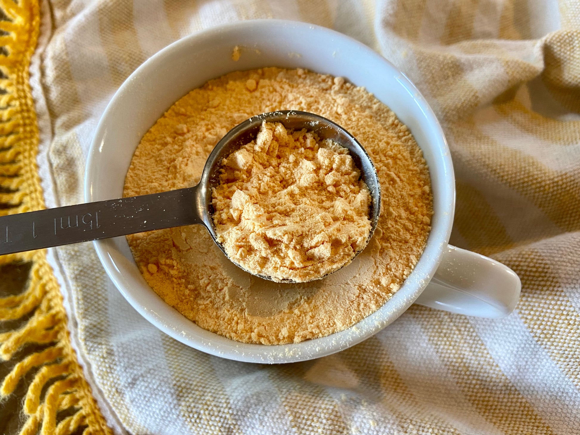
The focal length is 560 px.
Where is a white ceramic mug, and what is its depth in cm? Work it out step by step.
Location: (314, 54)
Edges: (119, 89), (516, 298)
Span in pixels = sqrt((516 - 119)^2 + (298 - 89)^2) = 449 px
Physical span ≈ 12.2 cm
Distance = focal length * physical span / span in pixels = 560 * 12.2 / 449 = 15.2 cm
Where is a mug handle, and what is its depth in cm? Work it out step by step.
Location: (471, 285)
Edges: (429, 282), (519, 291)
Span in pixels = sqrt((519 - 429)^2 + (291 - 282)^2) = 90 px
Physical span ≈ 2.3 cm
Distance = focal length * physical span / span in pixels = 560 * 2.3 / 90 = 14.3 cm
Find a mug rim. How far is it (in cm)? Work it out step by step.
Location: (313, 344)
Edges: (90, 152), (427, 280)
Span in pixels = sqrt((427 - 90)^2 + (280 - 152)^2) = 360 px
Physical span ≈ 9.1 cm
Distance = focal length * physical span / span in pixels = 560 * 9.1 / 360 = 14.2 cm
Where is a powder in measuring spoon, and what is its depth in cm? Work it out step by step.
Location: (291, 206)
Edges: (221, 167), (364, 245)
Span in pixels = sqrt((364 - 221)^2 + (245 - 167)^2) = 163 px
Physical span ≈ 4.1 cm
Distance = focal length * physical span / span in pixels = 560 * 4.1 / 163 = 14.1 cm
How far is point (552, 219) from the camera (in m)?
0.180
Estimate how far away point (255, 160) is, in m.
0.148
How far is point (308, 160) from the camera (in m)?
0.148
